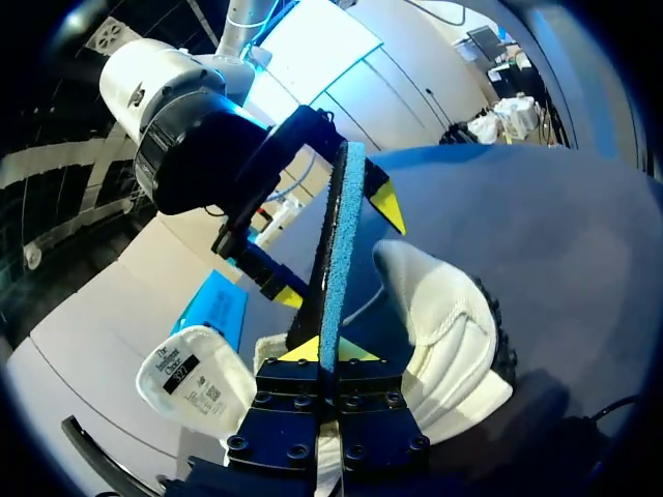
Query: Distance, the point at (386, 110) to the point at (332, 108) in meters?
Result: Approximately 0.54 m
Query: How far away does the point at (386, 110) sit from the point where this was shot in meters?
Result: Approximately 1.76 m
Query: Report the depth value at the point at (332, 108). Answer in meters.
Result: Approximately 1.72 m
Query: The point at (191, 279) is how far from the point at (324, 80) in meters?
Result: Approximately 2.42 m
